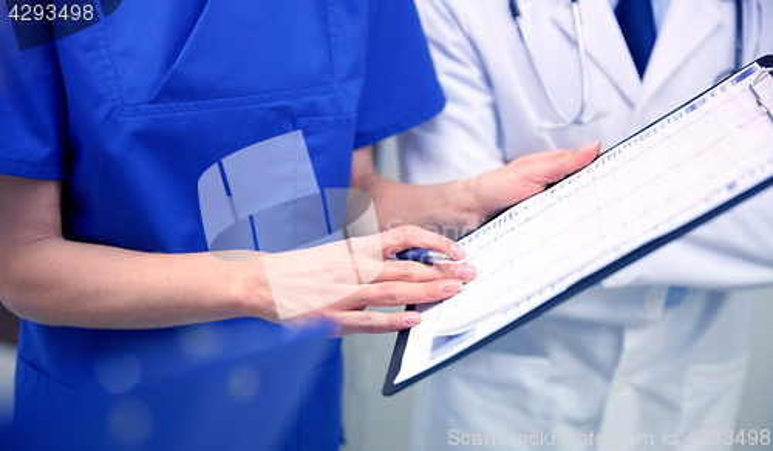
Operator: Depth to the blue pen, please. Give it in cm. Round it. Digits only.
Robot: 50
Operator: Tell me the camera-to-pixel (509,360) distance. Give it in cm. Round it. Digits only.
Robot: 66
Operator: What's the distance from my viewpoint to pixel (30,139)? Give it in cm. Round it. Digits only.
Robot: 45
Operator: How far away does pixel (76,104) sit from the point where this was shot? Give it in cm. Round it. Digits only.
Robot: 46
